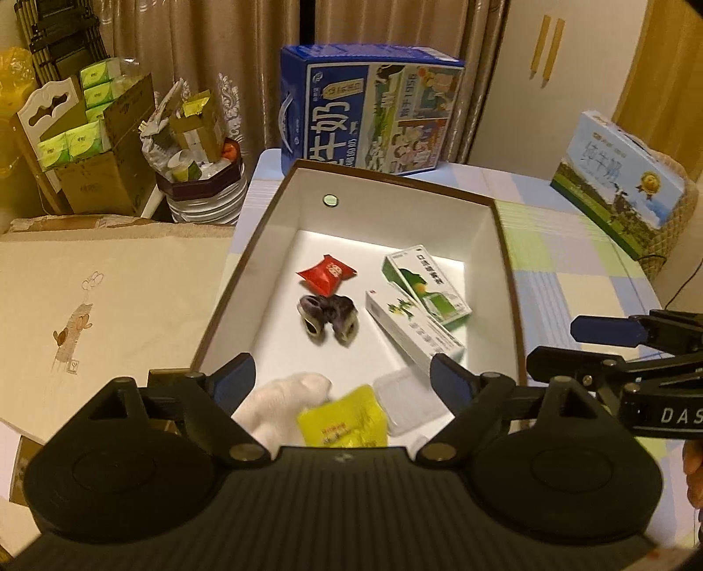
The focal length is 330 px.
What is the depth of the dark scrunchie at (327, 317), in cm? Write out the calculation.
True span ≈ 5.8 cm
Edge pixels: (300, 315), (357, 321)
Apparent span = sqrt((357 - 300)^2 + (321 - 315)^2) = 57 px
Depth = focal length * true span / apparent span = 330 * 5.8 / 57 = 33.6 cm
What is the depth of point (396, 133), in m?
0.47
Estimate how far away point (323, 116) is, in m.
0.40
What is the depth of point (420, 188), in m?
0.36
